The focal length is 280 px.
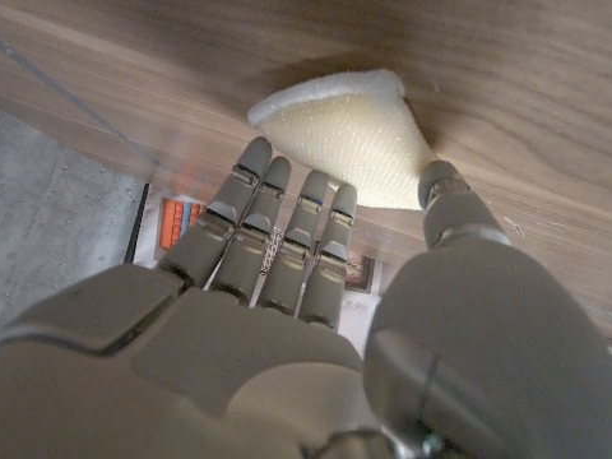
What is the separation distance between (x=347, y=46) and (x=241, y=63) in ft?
0.168

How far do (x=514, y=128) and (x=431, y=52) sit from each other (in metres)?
0.047

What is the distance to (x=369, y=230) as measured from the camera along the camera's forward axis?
362 mm

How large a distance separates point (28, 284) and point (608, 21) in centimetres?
71.6

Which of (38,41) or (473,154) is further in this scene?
(38,41)

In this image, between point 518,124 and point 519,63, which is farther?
point 518,124

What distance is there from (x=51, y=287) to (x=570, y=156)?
2.449ft

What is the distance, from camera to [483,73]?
0.091 metres

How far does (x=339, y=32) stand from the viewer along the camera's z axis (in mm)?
95

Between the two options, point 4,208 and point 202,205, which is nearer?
point 4,208

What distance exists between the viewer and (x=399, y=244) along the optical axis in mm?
386

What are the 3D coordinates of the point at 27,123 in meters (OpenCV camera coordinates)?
(-0.408, -0.144, 0.421)

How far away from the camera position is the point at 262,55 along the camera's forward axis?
11.7cm

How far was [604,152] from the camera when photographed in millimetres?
106

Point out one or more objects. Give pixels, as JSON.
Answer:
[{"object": "sponge", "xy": [343, 133]}]

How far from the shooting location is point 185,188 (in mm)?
522

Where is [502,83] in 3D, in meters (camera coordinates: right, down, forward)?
(0.063, -0.043, 0.092)

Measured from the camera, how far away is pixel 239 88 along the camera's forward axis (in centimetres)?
14.6
